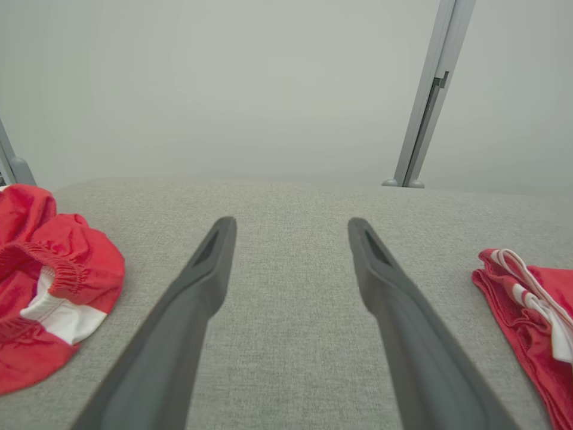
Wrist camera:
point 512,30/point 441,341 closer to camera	point 441,341
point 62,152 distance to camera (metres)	0.753
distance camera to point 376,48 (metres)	0.580
